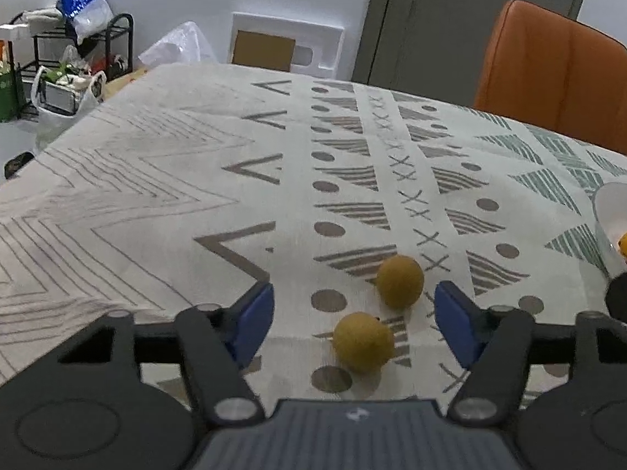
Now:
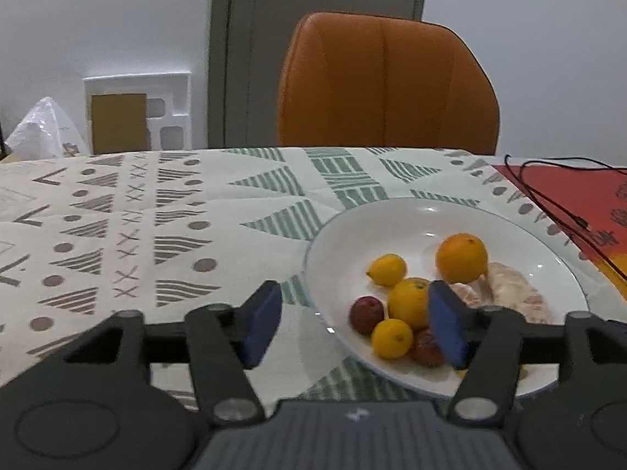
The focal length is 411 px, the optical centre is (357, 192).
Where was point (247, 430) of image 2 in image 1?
on the gripper
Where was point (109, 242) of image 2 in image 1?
[378, 161]
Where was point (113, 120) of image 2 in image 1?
[256, 58]
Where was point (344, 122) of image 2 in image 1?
[529, 109]
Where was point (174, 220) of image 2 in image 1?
[442, 156]
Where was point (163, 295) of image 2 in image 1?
[458, 224]
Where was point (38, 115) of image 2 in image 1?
[179, 38]
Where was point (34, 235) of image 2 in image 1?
[279, 136]
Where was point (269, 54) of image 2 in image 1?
[425, 29]
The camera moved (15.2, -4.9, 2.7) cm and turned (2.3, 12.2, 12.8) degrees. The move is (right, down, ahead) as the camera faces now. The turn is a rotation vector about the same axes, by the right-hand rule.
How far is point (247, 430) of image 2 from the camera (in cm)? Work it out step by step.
In image 1: it moves with the camera, so can't triangulate
Depth ≈ 5.3 cm
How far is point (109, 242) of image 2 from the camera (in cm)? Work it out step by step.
In image 1: (378, 161)
Lens distortion: too large to triangulate
Depth ≈ 29.7 cm
